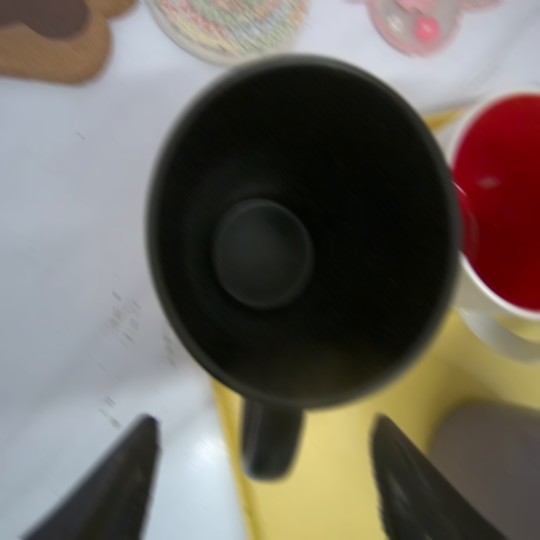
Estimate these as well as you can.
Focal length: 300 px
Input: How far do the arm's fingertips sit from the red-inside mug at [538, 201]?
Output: 16.2 cm
